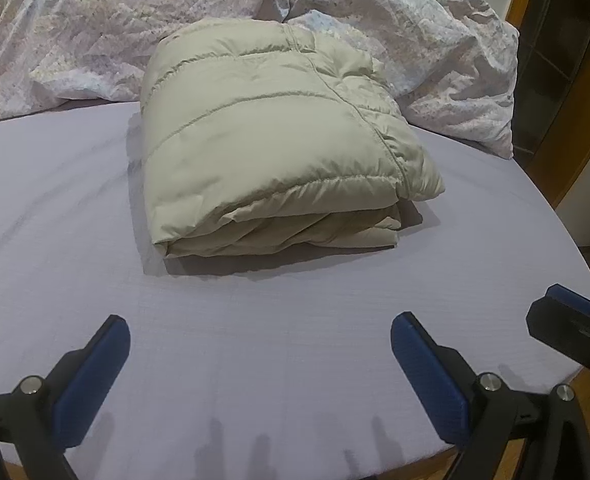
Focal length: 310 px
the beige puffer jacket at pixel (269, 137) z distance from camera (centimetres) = 23
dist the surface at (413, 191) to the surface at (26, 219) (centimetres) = 40
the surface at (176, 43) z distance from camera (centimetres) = 29
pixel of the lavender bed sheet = (34, 265)
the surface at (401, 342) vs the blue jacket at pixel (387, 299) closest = can't see any blue jacket
